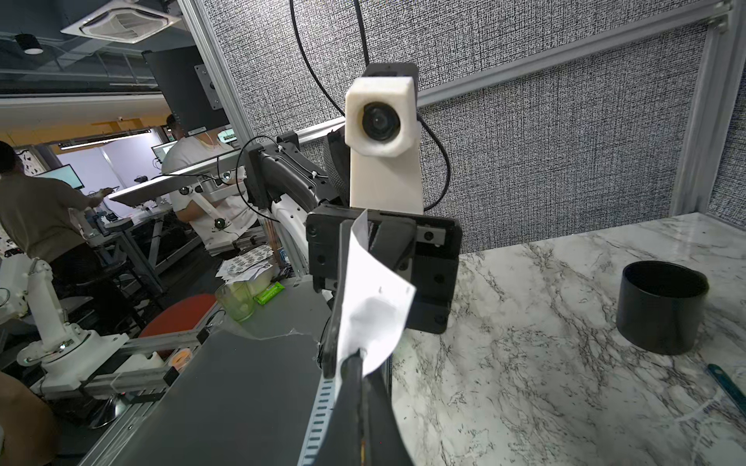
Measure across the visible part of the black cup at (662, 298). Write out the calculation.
Actual span ≈ 12.9 cm
Endpoints: (652, 352), (669, 262)
Span in the image = √((669 − 652)² + (352 − 262)²) = 92 px
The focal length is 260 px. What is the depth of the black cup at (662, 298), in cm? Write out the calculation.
Distance from the camera = focal length × actual span / span in the image = 260 × 12.9 / 92 = 36.5 cm
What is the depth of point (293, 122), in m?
0.704
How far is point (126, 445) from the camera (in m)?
0.510
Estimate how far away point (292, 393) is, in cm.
50.8
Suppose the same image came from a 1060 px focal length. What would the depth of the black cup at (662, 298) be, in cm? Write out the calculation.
Distance from the camera = focal length × actual span / span in the image = 1060 × 12.9 / 92 = 148.6 cm
